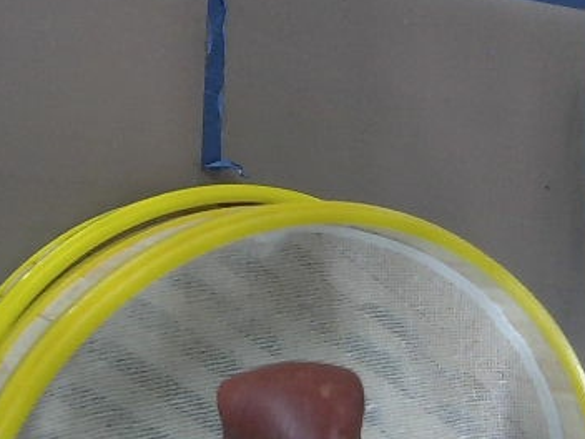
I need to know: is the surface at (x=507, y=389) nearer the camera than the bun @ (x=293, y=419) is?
no

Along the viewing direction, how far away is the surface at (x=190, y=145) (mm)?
355 mm.

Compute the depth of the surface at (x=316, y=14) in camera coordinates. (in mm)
It's roughly 391 mm from the lens.

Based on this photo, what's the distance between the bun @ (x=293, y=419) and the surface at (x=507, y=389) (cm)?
My estimate is 16.6 cm.

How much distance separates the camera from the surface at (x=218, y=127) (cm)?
Its depth is about 36.2 cm.

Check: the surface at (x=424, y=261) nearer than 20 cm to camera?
no

